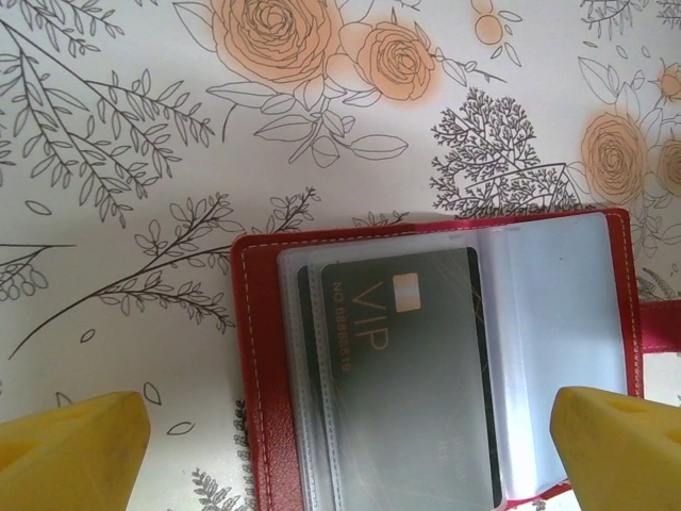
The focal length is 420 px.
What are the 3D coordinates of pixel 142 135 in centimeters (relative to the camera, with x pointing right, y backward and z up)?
(-5.4, -11.0, 3.2)

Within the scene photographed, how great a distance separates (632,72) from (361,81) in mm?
132

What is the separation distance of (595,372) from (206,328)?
5.61 inches

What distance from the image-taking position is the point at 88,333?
105 millimetres

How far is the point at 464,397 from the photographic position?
5.22 inches

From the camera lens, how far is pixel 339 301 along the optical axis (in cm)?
11.7

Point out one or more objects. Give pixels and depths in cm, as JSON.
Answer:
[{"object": "black VIP credit card", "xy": [410, 373], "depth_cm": 12.4}]

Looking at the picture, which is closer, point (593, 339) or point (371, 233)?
point (371, 233)

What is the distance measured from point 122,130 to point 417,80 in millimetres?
94

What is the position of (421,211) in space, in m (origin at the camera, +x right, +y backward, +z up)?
(0.026, -0.140, 0.015)

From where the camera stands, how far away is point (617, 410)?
7.6 centimetres

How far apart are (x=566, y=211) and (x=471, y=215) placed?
46 mm

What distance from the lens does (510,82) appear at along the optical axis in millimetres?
156

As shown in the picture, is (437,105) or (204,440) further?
(437,105)

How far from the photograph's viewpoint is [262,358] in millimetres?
114

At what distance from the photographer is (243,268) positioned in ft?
0.375

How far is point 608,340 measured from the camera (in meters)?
0.160

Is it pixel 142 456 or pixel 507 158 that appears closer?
pixel 142 456
